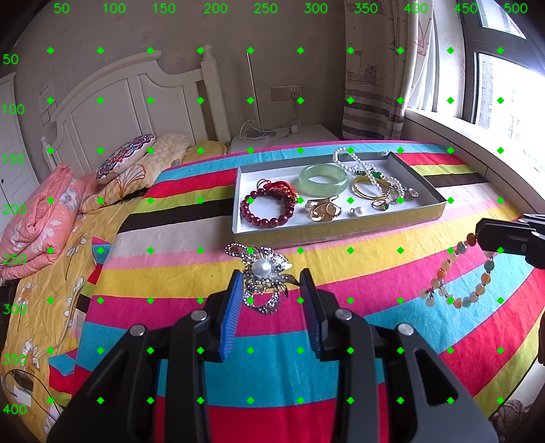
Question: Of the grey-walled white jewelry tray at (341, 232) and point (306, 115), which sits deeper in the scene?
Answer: point (306, 115)

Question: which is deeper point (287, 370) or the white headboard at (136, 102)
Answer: white headboard at (136, 102)

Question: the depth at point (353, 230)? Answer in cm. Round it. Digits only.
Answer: 23

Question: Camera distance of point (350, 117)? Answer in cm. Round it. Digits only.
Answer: 81

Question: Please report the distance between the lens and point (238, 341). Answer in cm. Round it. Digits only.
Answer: 16

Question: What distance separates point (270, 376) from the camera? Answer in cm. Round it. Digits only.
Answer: 14

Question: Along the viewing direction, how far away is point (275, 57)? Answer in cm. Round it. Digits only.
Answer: 84

